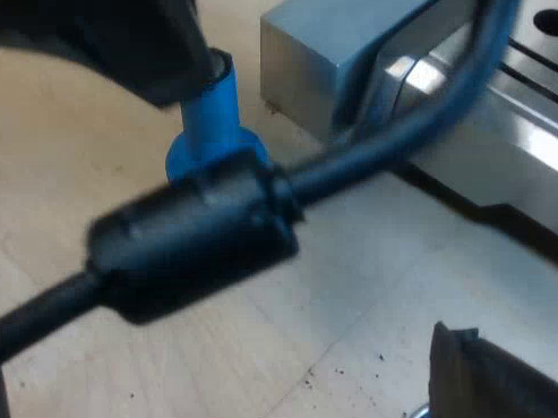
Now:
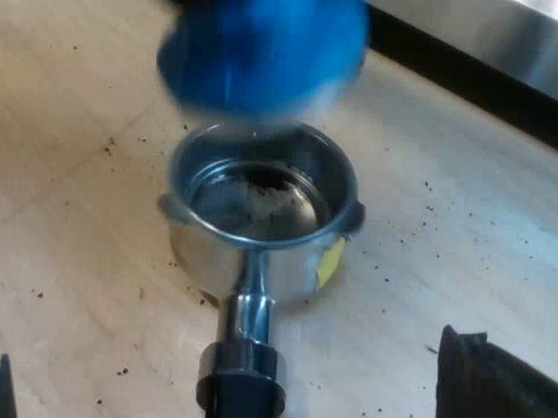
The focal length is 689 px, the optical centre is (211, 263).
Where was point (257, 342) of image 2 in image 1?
out of view
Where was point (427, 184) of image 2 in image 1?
out of view
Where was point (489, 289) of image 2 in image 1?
out of view
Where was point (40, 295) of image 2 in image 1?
out of view
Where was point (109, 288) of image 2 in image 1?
out of view
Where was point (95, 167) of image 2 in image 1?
[298, 403]
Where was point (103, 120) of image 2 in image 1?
[300, 346]
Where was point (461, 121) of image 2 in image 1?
out of view
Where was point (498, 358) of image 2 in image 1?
on the gripper
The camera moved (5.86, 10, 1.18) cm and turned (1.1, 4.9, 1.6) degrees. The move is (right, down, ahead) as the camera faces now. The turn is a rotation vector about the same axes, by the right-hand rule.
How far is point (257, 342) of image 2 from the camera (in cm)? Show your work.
Same point in image 1: out of view, so can't triangulate
Depth: about 20.3 cm
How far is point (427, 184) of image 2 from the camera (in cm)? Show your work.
Same point in image 1: out of view, so can't triangulate
Depth: about 26.9 cm
